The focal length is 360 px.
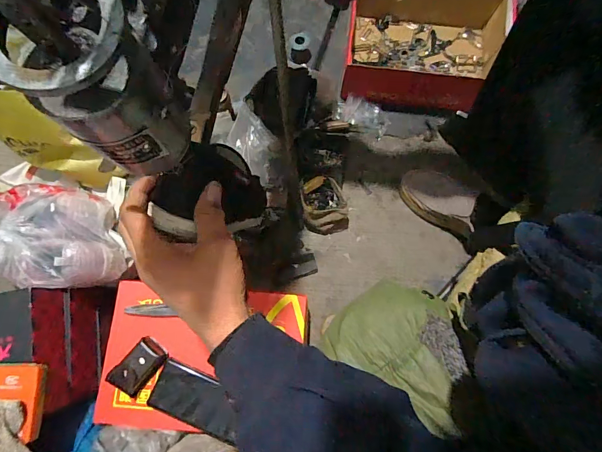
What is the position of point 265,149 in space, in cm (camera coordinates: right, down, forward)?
(-6.6, -14.2, 66.5)

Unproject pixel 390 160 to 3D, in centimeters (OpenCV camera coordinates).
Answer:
(19.7, -14.4, 78.8)

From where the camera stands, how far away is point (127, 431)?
55.0cm

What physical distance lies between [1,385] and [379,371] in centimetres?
45.0

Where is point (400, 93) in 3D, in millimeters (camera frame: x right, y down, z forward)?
(210, -279, 754)

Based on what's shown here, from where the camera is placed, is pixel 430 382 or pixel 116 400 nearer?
pixel 430 382

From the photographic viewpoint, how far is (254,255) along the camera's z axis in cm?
71.8

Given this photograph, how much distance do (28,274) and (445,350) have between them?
579mm

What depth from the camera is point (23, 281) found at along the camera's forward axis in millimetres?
534

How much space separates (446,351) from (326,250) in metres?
0.40

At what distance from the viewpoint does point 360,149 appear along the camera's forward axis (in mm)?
784

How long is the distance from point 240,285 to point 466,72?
2.490 feet

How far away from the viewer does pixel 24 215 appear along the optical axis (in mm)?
532

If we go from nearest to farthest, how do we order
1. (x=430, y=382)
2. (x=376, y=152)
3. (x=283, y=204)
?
(x=430, y=382) < (x=283, y=204) < (x=376, y=152)

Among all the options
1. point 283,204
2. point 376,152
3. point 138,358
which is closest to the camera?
point 138,358

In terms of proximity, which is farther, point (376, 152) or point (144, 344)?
point (376, 152)

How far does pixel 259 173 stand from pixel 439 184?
14.59 inches

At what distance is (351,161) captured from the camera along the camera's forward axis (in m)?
0.78

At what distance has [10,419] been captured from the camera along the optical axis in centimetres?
41.1

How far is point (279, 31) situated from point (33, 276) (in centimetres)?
51.3

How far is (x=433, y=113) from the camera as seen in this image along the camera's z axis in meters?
0.79

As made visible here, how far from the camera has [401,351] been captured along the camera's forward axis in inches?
13.71
